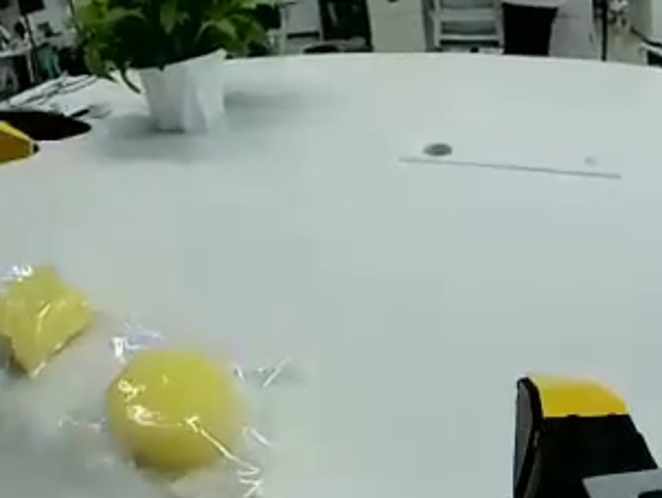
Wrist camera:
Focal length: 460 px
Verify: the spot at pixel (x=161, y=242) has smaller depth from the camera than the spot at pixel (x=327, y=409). No
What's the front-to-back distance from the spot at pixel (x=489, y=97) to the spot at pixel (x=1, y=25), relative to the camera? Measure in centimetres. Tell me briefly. About 335.0 centimetres further away.
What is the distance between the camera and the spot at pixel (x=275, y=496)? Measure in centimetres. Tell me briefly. The spot at pixel (x=275, y=496) sits about 23.9 centimetres away.
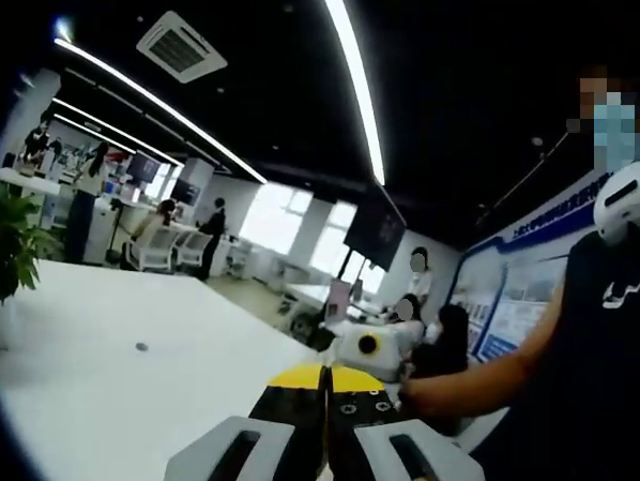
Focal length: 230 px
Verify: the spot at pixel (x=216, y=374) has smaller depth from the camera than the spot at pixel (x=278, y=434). No
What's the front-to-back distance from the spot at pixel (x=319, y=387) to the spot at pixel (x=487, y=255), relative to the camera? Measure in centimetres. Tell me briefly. About 246.6 centimetres further away.
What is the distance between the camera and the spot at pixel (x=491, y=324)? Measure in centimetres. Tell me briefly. The spot at pixel (x=491, y=324) sits about 165.7 centimetres away.
